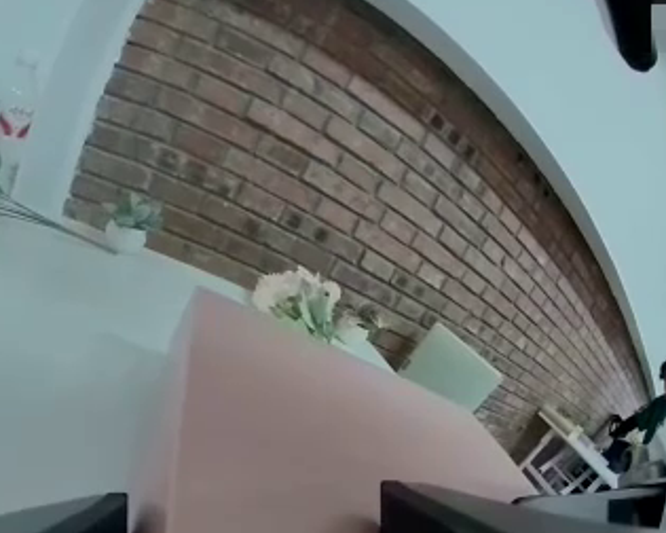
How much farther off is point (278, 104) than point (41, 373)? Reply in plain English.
555 mm behind.

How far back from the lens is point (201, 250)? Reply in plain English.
Approximately 724 mm.

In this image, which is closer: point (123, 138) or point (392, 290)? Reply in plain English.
That's point (123, 138).

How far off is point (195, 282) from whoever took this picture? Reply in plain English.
That's 468 mm.

